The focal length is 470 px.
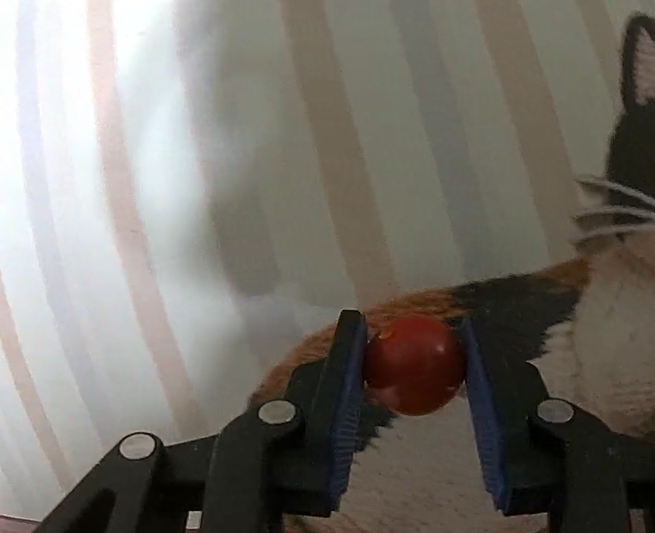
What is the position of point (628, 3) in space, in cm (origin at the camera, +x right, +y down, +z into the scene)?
(12.4, -10.9, 14.1)

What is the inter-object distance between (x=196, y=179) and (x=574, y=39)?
15.7 cm

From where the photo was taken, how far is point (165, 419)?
0.18 m

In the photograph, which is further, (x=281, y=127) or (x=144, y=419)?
(x=144, y=419)

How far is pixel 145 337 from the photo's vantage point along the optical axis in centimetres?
17.9

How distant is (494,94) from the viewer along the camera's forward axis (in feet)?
0.50

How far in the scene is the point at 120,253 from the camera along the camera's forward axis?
0.580 feet

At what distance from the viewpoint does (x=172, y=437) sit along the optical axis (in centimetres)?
18.4

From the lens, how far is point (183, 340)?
0.582 feet

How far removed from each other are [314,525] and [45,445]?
140 millimetres

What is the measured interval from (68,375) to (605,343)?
9.08 inches

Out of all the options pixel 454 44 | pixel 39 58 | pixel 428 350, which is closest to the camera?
pixel 428 350

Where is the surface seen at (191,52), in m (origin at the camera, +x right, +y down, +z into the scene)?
(-0.057, -0.081, 0.165)

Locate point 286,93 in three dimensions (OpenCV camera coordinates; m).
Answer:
(-0.016, -0.062, 0.162)

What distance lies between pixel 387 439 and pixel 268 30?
161 millimetres

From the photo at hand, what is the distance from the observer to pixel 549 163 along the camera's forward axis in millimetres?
154

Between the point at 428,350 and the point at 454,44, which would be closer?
the point at 428,350

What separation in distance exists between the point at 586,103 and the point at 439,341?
11.4 cm

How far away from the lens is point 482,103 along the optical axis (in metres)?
0.15

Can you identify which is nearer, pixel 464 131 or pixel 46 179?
pixel 464 131

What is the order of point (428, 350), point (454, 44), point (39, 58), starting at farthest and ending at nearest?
point (39, 58) > point (454, 44) > point (428, 350)

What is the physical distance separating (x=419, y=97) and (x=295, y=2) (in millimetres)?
62

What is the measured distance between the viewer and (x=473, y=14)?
151 millimetres
